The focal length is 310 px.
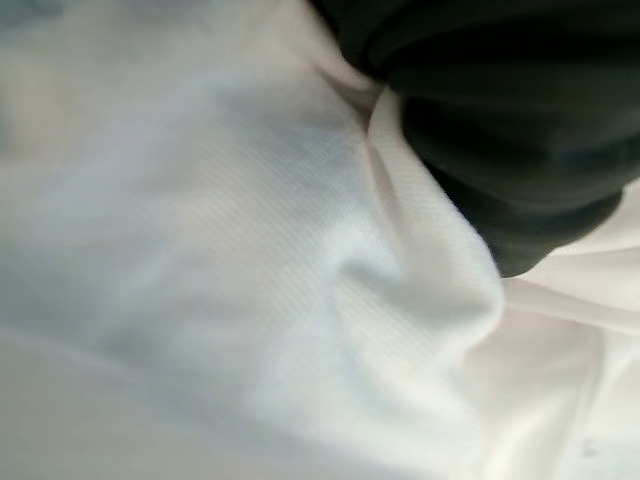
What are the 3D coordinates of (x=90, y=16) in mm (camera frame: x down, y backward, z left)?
(-73, -94, 71)

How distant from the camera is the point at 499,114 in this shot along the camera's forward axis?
7.4 cm

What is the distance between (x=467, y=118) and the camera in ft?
0.26

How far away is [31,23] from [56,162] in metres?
0.04

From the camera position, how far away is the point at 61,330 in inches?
4.27

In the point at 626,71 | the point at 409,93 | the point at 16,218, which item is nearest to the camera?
the point at 626,71

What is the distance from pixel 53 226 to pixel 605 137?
0.16 metres

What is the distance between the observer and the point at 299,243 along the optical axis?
88mm

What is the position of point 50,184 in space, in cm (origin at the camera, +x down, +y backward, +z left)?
(-2.4, -10.1, 8.9)

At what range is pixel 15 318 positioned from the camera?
0.344 ft

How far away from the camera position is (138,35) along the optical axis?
9.4cm

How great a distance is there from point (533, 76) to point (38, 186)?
5.56 inches

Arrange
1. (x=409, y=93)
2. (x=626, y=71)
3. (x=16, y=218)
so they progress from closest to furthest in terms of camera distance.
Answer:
(x=626, y=71) → (x=409, y=93) → (x=16, y=218)

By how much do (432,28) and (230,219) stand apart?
6.8 cm

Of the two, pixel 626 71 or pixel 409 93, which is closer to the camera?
pixel 626 71

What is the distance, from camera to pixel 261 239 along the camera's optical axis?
9.0 centimetres

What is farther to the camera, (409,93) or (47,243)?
(47,243)

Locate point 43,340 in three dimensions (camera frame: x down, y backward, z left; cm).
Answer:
(2.8, -10.8, 9.8)

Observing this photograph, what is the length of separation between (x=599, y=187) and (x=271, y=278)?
0.09 m

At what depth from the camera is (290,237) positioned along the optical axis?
0.09 metres

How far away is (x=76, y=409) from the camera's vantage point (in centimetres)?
11.0

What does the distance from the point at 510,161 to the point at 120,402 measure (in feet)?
0.48

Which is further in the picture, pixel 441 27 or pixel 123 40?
pixel 123 40
